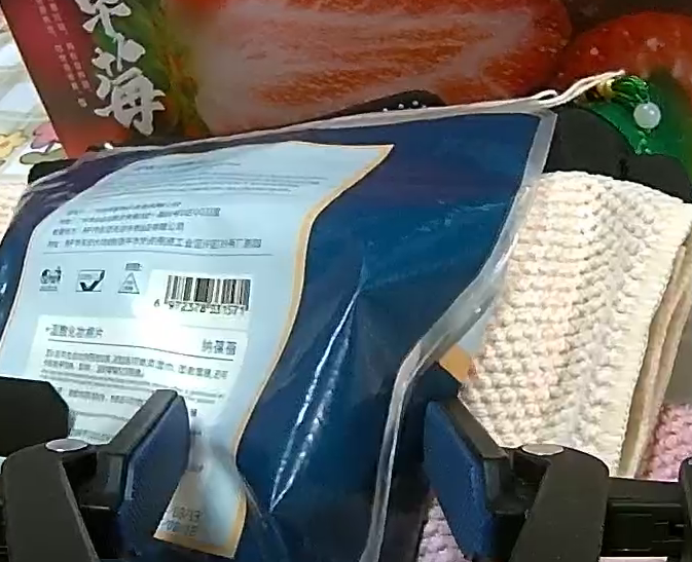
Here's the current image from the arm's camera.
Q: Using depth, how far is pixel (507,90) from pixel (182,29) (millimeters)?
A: Looks like 129 millimeters.
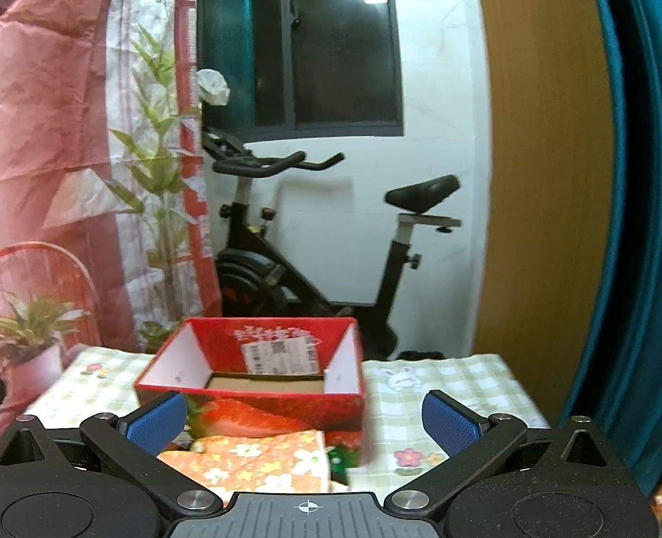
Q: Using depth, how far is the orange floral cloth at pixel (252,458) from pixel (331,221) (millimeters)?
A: Looks like 1210 millimeters.
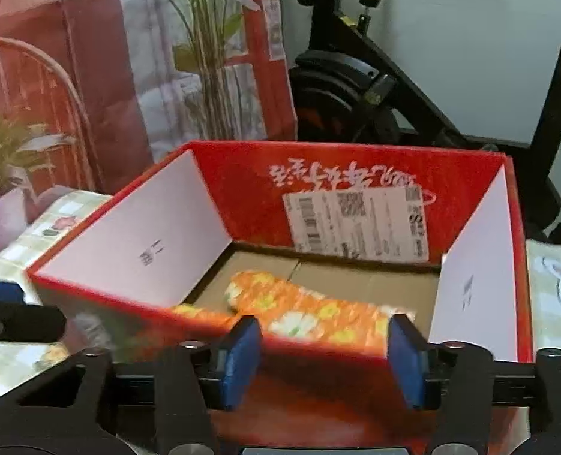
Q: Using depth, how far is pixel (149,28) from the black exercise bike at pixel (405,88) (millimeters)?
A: Looks like 582 millimeters.
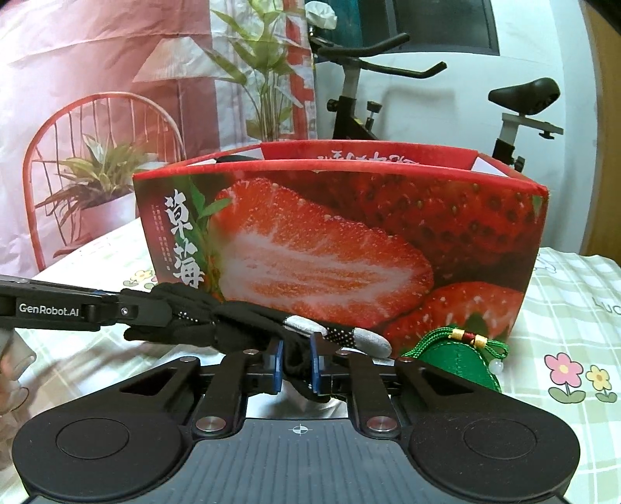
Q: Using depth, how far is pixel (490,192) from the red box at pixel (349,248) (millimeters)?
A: Looks like 83 millimeters.
